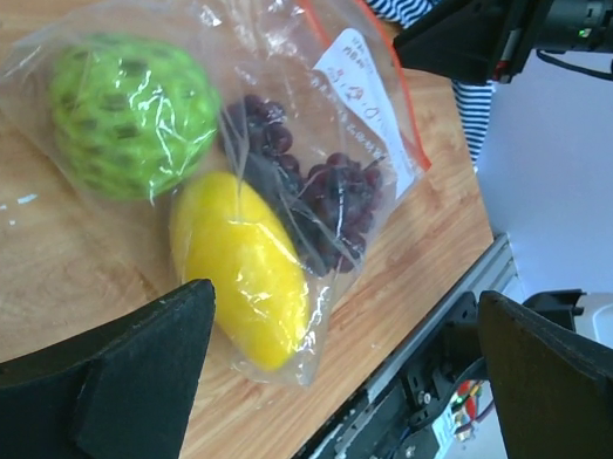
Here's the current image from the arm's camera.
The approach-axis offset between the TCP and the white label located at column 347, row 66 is 0.202 meters.
